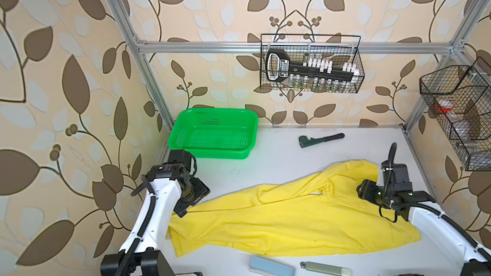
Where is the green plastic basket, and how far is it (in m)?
(201, 133), 1.205 m
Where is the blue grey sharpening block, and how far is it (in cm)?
(259, 264), 78.7 cm
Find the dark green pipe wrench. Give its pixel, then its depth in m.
(304, 141), 1.156 m
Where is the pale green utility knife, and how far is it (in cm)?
(330, 270), 81.1 cm
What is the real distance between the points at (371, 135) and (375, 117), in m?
0.094
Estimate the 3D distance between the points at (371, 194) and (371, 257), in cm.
23.7
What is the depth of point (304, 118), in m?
1.229
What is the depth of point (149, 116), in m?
1.073
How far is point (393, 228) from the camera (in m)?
0.875
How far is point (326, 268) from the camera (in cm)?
81.6
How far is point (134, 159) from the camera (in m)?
0.975
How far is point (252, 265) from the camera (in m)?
0.779
